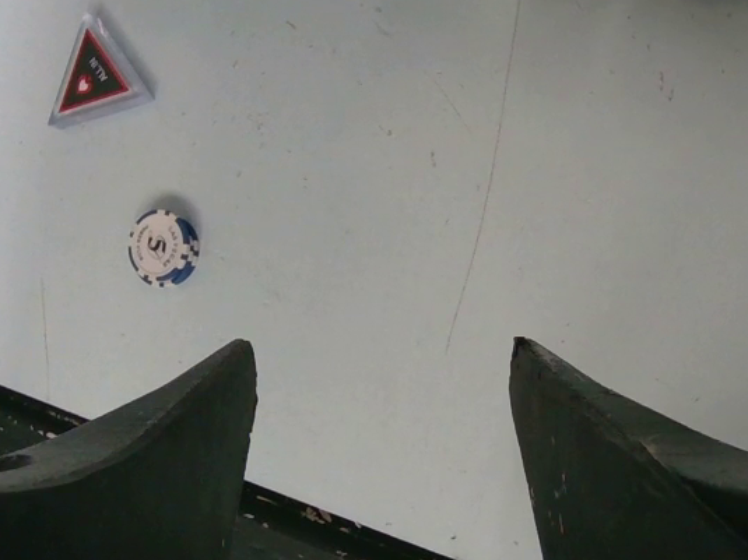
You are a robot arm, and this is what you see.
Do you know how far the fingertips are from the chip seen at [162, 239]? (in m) 0.224 metres.
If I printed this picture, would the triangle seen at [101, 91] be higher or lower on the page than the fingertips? Higher.
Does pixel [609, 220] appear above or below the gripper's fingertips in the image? Above.
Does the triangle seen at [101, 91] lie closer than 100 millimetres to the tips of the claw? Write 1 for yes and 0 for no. 0
